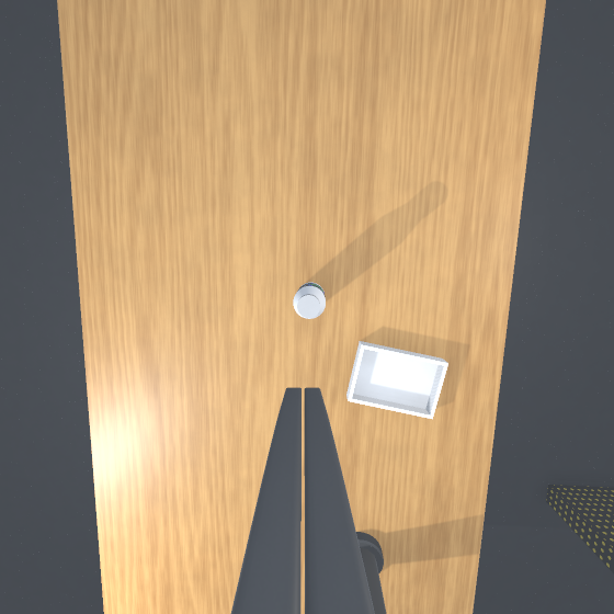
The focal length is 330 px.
Say which is more distant from the camera: the tray near column 396, row 379 or the bottle near column 309, row 300.
A: the tray
B: the bottle
-> A
Determine the additional camera distance of the surface at column 132, row 543 over the surface at column 352, row 13.
A: 5.6in
B: 2.8in
C: 11.4in
-> A
Which lies at a shorter distance from the camera: the surface at column 58, row 519 or the surface at column 419, row 363?
A: the surface at column 419, row 363
B: the surface at column 58, row 519
-> A
What's the depth to the surface at column 185, row 251?
A: 21.1in
B: 46.1in
C: 100.9in
-> A
Give me the range from the camera to the surface at column 556, row 445.
A: 60.4in
B: 33.3in
-> A
How far from the camera would you say the surface at column 235, row 399 is?
A: 45.2in
B: 11.1in
C: 22.4in
D: 91.0in
-> C
How distant is the surface at column 58, row 519 from the bottle near column 309, row 300?
A: 83.1in
B: 140.3in
C: 49.2in
-> A
